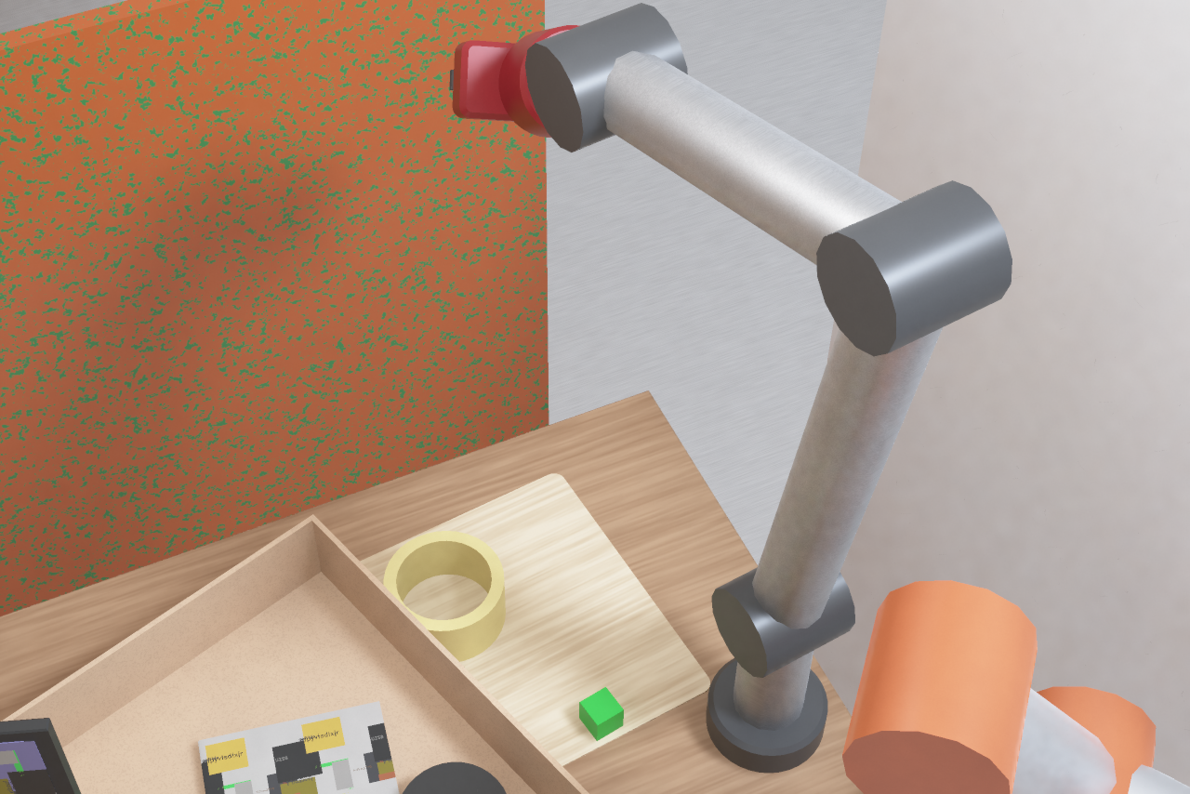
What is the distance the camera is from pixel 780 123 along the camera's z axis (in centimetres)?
299.5

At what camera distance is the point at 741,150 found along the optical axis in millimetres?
1055

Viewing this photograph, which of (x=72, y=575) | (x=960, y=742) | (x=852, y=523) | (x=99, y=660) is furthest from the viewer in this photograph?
(x=72, y=575)

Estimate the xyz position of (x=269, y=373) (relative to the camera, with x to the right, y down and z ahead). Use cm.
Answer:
(-31.9, -2.3, 183.1)

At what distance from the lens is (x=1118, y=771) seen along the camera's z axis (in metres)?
1.20

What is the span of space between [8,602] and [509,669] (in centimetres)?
67.6

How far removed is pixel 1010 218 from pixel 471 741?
572 mm

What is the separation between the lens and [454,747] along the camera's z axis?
144.7 cm

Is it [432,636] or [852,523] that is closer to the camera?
[852,523]

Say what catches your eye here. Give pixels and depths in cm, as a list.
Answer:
- cube [601, 713]: 144.0 cm

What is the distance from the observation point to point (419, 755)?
144.1 centimetres

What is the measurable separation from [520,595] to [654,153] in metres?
0.54

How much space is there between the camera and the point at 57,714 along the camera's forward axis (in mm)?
1410

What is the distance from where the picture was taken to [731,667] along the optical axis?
1.46 metres

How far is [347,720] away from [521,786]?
0.476ft

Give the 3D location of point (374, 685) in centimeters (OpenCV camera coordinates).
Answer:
(-17.5, 22.8, 148.0)

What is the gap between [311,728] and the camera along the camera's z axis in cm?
144.4

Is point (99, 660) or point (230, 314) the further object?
point (230, 314)
